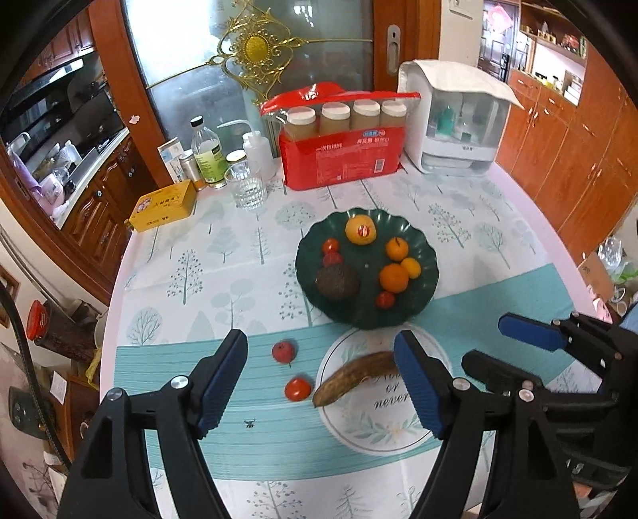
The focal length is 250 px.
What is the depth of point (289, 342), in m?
0.360
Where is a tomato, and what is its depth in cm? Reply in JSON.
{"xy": [298, 390], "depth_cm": 29.8}
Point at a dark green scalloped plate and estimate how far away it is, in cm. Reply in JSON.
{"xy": [357, 310], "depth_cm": 37.6}
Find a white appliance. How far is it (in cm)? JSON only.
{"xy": [455, 128], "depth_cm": 45.7}
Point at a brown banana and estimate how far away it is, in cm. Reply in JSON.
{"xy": [375, 365], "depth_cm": 30.4}
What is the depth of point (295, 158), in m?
0.464
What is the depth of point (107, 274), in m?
1.064
